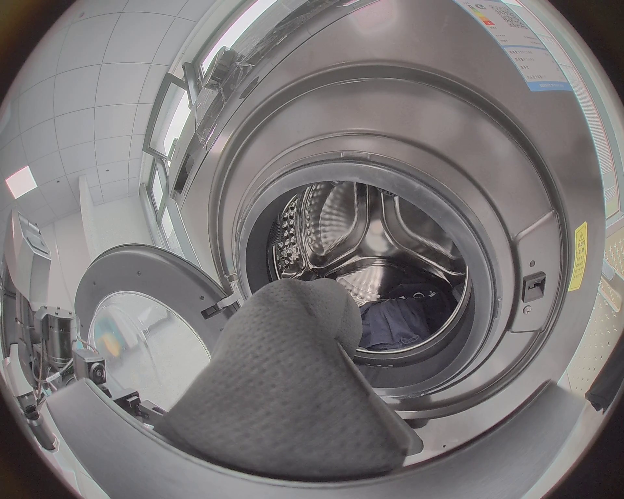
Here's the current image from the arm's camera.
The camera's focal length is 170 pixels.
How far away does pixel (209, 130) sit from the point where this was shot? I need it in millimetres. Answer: Roughly 169 millimetres from the viewpoint.
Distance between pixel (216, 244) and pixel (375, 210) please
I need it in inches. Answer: 13.5 inches or so.
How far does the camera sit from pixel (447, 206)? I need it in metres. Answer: About 0.091 metres.
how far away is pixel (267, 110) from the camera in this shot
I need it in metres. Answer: 0.129 metres, roughly.
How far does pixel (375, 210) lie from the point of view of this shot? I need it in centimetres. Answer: 38.1 centimetres.
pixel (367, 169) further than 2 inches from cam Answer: yes
